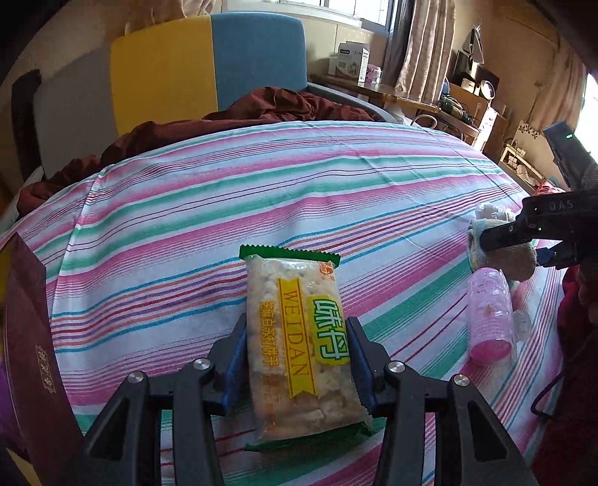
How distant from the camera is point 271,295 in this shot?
0.11 meters

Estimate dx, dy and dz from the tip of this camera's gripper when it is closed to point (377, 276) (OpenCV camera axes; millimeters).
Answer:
(55, -24, 21)

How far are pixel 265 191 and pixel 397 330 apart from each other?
0.520 feet

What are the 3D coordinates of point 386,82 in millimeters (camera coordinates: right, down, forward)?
(590, -1187, 1092)

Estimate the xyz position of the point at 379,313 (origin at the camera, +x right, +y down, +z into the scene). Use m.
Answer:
(0.050, 0.032, 0.133)

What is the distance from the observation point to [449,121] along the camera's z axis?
111.5cm

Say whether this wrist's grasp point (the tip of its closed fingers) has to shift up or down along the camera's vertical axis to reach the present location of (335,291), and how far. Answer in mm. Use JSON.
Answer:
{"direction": "up", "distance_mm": 19}

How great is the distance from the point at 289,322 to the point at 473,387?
0.08 m

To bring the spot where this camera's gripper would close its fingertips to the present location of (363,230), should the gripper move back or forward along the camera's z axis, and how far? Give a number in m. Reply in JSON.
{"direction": "forward", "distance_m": 0.051}

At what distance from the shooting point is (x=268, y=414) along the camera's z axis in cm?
7.6

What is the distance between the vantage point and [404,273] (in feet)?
0.51

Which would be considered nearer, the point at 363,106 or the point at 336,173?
the point at 336,173

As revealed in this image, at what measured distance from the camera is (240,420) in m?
0.09

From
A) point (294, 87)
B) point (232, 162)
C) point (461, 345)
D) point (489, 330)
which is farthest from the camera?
point (294, 87)

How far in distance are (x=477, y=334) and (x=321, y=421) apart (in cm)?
10.5

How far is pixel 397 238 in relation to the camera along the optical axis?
0.18 m

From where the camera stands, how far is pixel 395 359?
112mm

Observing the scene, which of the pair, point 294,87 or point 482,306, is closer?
point 482,306

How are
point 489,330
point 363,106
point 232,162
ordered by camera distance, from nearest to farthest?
point 489,330 < point 232,162 < point 363,106

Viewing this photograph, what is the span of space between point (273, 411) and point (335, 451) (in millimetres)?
41

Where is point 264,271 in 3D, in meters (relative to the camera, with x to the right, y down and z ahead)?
(-0.017, 0.006, 0.118)

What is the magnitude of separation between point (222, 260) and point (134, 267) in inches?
2.69

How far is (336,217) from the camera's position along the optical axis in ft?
0.62

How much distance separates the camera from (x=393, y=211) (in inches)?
8.05

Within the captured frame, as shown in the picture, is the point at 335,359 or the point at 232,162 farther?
the point at 232,162

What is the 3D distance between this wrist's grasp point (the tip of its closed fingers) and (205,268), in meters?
0.07

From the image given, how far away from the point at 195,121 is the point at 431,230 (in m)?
0.37
